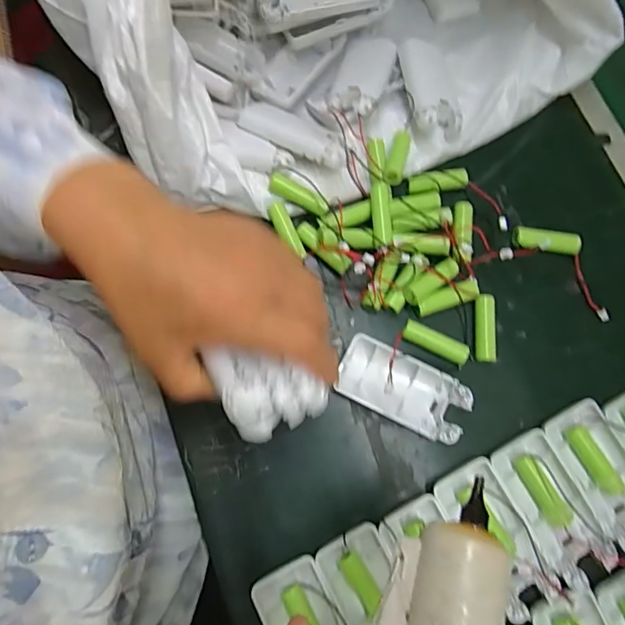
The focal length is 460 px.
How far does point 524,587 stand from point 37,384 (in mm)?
313

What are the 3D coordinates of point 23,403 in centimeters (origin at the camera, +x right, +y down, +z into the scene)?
(-13.6, 4.3, 21.4)

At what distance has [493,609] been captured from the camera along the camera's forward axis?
0.18 metres

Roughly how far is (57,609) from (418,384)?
0.813ft

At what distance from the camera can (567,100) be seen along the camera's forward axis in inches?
15.57

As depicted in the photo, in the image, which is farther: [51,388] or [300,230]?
[300,230]

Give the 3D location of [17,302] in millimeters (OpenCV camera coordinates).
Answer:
(-135, -4, 209)

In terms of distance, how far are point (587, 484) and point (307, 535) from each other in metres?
0.20

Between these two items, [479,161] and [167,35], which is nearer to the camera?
[167,35]

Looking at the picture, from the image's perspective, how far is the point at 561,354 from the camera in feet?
1.14

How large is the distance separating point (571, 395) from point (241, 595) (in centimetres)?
27.0

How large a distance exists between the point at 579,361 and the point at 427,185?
0.585ft

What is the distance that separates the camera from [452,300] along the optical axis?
1.143ft

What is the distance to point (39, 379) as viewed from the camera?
0.22 metres

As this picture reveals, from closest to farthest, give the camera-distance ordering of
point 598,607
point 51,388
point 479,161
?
point 51,388 < point 598,607 < point 479,161

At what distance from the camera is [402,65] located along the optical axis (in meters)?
0.39

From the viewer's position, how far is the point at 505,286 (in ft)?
1.17

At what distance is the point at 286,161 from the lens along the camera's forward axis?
1.162ft

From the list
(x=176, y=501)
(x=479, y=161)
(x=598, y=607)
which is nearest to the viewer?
(x=598, y=607)

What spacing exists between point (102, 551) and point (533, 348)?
31.3cm

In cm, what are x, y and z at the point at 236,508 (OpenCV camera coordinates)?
(-5.3, 13.6, 31.6)

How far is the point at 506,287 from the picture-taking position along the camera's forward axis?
14.09 inches

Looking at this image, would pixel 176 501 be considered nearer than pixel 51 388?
No
